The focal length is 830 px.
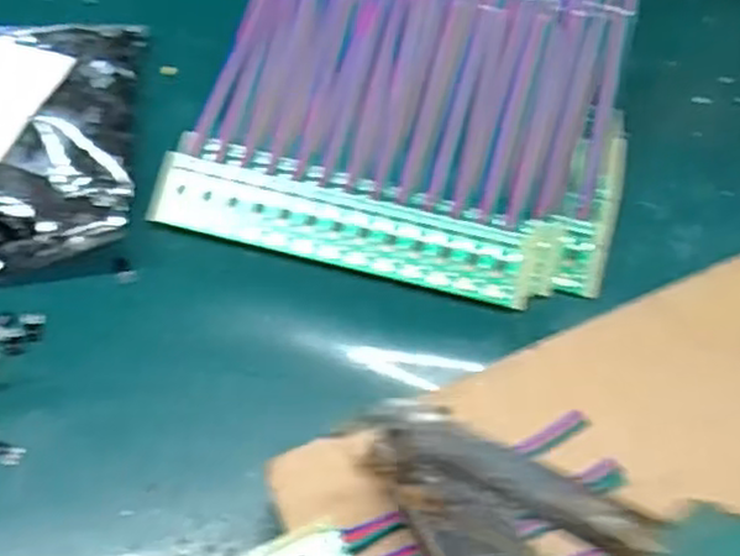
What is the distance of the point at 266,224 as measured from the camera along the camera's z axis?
36.3 centimetres

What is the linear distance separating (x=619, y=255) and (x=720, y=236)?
0.150ft

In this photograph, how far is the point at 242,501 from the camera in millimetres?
314

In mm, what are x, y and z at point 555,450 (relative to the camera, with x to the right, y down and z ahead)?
(65, 60, 295)

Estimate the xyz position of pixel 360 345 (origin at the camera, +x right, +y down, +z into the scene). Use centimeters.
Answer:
(-0.4, 2.8, 34.7)

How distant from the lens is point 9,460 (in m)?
0.315

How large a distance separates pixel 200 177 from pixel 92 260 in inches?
2.34

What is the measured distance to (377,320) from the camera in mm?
352

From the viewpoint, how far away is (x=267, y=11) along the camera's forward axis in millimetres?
390

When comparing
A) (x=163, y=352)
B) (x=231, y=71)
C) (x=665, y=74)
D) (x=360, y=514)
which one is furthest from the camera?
(x=665, y=74)

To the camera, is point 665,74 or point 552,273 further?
point 665,74

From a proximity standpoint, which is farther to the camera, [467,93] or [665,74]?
[665,74]

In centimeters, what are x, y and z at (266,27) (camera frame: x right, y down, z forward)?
(-4.9, -11.8, 38.6)

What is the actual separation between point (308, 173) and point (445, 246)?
6.9cm

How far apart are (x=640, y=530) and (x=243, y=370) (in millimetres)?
202

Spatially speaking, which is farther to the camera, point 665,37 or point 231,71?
point 665,37

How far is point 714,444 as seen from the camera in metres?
0.300

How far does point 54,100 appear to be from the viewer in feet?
1.186

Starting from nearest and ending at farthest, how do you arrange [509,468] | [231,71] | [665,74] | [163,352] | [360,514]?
[509,468] → [360,514] → [163,352] → [231,71] → [665,74]

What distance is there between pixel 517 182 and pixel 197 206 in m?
0.141

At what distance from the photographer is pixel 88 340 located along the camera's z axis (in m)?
0.344

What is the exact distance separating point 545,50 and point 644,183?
81mm

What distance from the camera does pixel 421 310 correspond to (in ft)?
1.163
